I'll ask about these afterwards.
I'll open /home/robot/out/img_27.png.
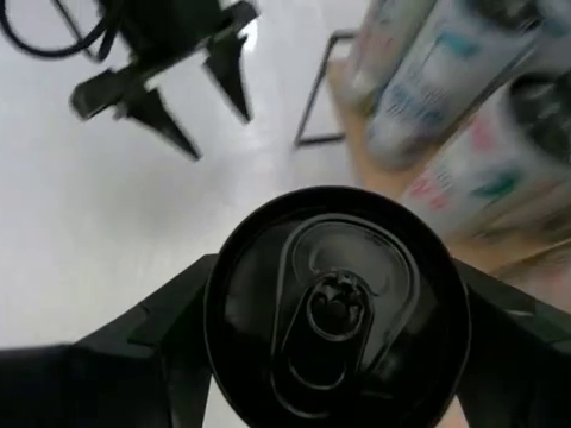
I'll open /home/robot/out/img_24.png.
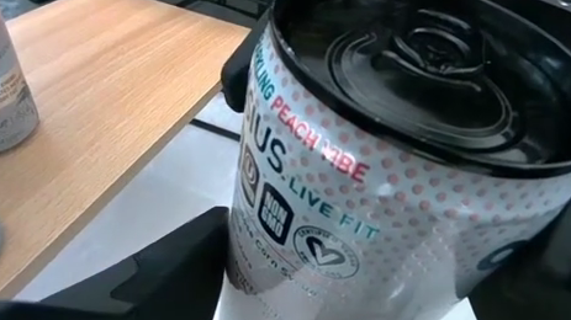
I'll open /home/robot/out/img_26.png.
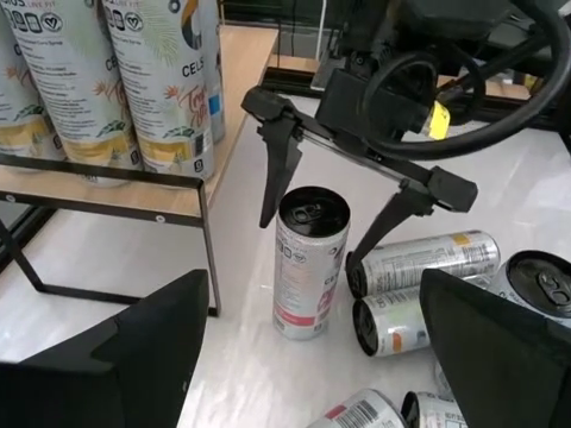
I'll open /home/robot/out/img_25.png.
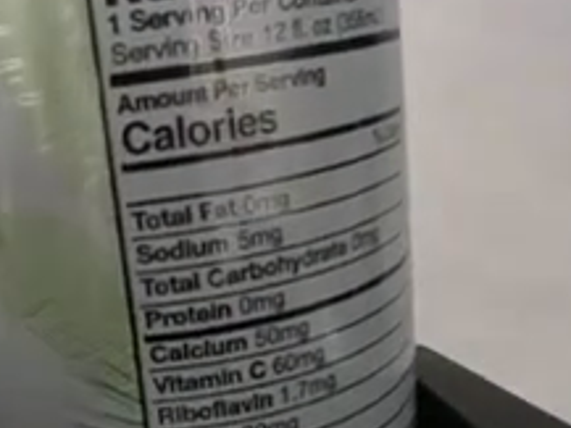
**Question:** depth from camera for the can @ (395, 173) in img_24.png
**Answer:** about 5.5 cm

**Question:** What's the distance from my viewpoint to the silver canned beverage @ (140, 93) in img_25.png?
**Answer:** about 6.4 cm

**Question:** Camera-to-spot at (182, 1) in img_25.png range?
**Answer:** about 6.4 cm

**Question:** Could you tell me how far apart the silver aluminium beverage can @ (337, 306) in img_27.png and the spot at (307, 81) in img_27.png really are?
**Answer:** about 52.8 cm

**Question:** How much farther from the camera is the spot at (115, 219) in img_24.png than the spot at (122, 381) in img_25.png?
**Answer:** 32.7 cm

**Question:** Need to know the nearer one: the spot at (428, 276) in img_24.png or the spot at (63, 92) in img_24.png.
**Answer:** the spot at (428, 276) in img_24.png

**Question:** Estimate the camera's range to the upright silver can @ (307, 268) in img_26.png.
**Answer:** about 29.8 cm

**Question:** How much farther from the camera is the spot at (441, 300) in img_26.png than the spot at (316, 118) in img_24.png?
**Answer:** 3.6 cm

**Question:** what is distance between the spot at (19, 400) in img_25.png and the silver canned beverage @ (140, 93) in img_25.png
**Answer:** about 2.8 cm

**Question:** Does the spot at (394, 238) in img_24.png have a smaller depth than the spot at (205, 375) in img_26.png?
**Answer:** yes

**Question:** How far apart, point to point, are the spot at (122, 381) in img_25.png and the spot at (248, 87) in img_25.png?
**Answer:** about 2.5 cm

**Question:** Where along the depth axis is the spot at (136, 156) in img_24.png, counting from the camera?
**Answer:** about 24.8 cm

